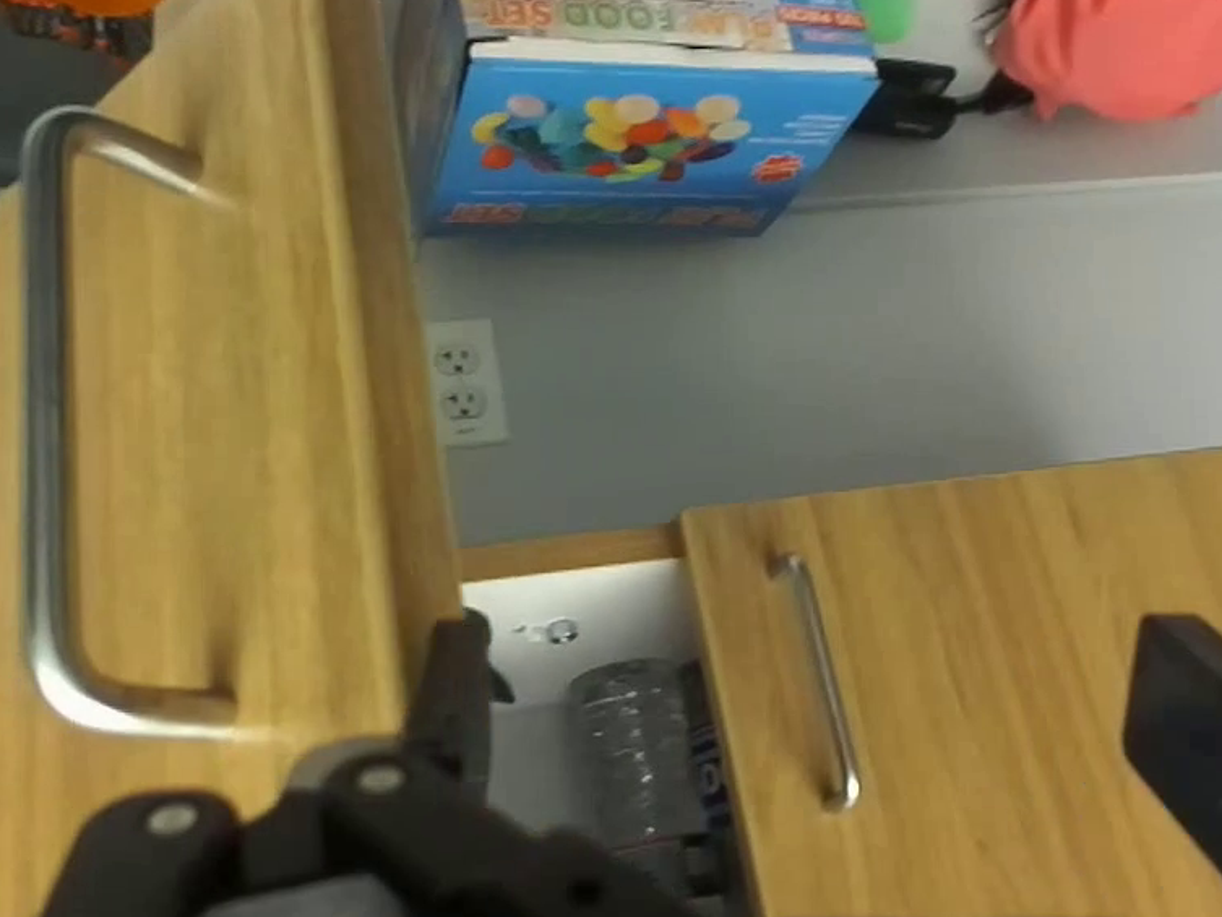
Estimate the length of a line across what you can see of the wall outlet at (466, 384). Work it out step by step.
Real span: about 10.3 cm
Endpoints: (458, 322), (474, 443)
Span in pixels = sqrt((474 - 458)^2 + (443 - 322)^2) = 122 px
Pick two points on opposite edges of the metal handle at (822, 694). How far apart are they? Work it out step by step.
Real span: about 10.8 cm
Endpoints: (791, 554), (848, 809)
Span in pixels = sqrt((848 - 791)^2 + (809 - 554)^2) = 261 px
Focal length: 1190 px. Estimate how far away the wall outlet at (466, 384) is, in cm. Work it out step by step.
Distance from the camera = focal length * real span / span in pixels = 1190 * 10.3 / 122 = 100.5 cm
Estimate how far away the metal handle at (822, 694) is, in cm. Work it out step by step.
Distance from the camera = focal length * real span / span in pixels = 1190 * 10.8 / 261 = 49.2 cm
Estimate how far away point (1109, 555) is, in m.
0.56
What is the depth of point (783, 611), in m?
0.53
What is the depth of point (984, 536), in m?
0.55
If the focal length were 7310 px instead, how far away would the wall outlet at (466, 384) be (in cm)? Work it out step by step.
Distance from the camera = focal length * real span / span in pixels = 7310 * 10.3 / 122 = 617.2 cm
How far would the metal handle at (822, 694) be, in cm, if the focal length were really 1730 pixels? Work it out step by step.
Distance from the camera = focal length * real span / span in pixels = 1730 * 10.8 / 261 = 71.6 cm
